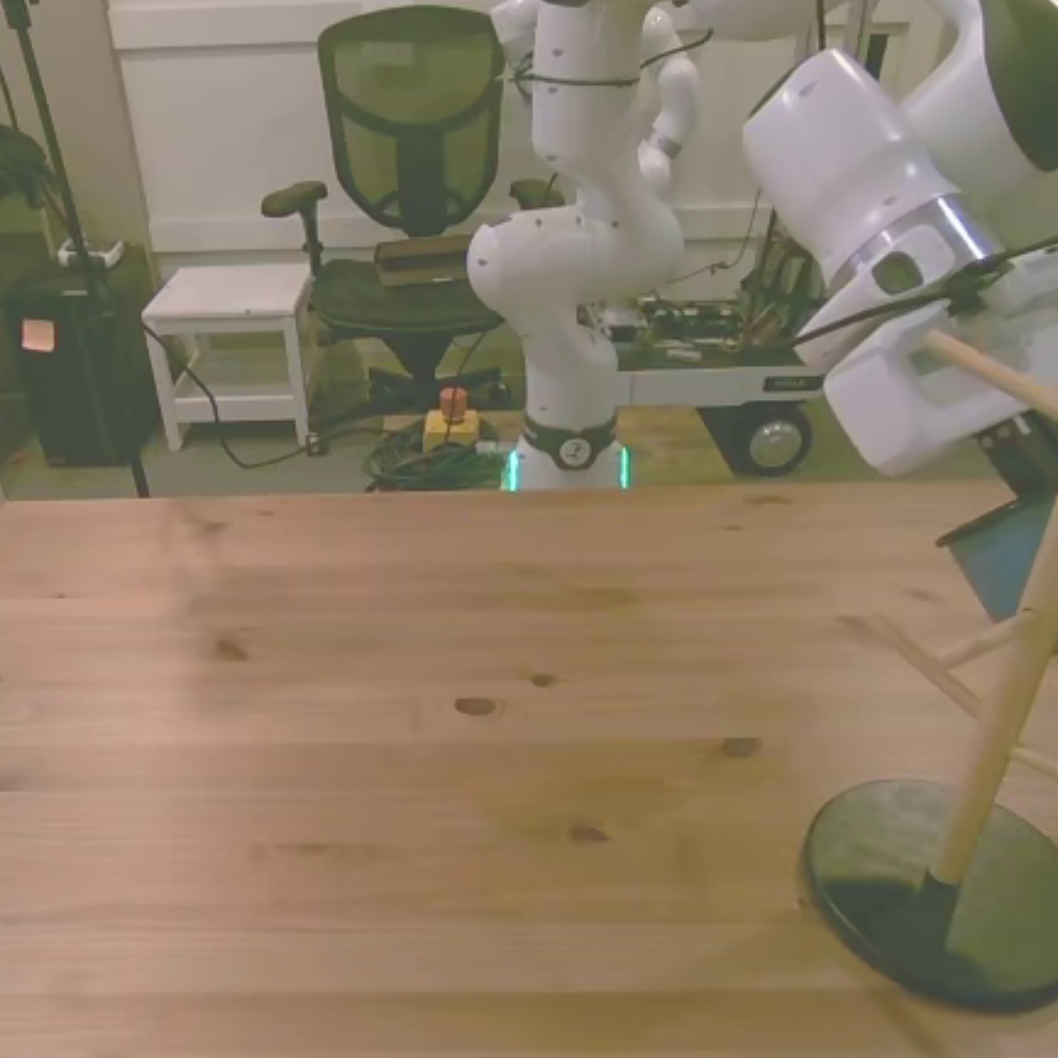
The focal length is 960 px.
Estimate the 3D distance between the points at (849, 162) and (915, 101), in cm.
10.2
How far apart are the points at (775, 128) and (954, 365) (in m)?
0.181
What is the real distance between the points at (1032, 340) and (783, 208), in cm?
16.2
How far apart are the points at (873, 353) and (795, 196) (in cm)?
13.2
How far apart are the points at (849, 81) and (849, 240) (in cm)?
9.4
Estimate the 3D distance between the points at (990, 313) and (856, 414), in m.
0.114
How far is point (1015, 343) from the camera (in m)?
0.545
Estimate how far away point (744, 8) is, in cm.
70.4
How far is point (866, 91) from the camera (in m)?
0.560
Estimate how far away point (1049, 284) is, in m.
0.573
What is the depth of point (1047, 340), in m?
0.553
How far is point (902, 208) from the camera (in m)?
0.539
